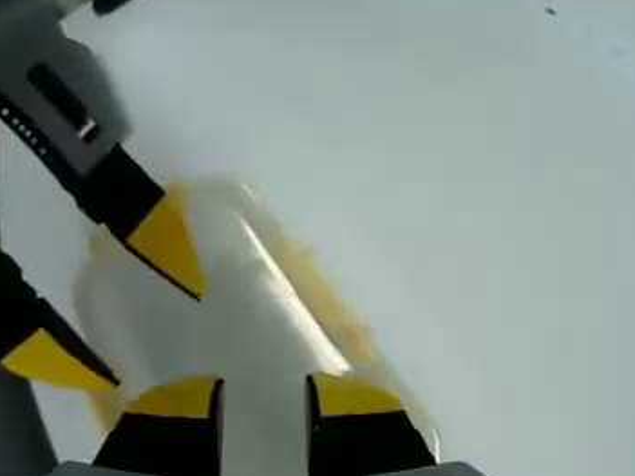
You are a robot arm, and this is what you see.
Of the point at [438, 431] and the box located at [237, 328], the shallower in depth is the point at [438, 431].
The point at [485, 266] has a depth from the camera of 21.8 cm.
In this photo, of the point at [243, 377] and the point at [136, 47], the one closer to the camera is the point at [243, 377].
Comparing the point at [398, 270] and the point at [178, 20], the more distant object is the point at [178, 20].
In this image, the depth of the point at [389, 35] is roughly 30.1 cm.
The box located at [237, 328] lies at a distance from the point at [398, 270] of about 10.1 cm.
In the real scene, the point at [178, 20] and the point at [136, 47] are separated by 5.6 cm, point to point.
